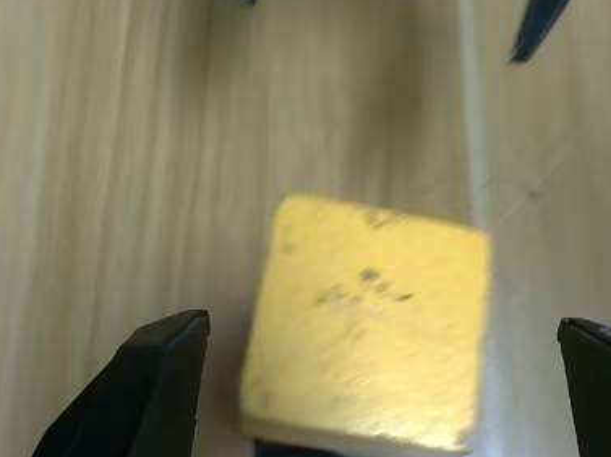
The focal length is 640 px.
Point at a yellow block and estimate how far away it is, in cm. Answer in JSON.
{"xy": [363, 357], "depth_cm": 10.5}
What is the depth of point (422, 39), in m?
0.269
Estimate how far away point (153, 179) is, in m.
0.237
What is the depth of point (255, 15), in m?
0.263
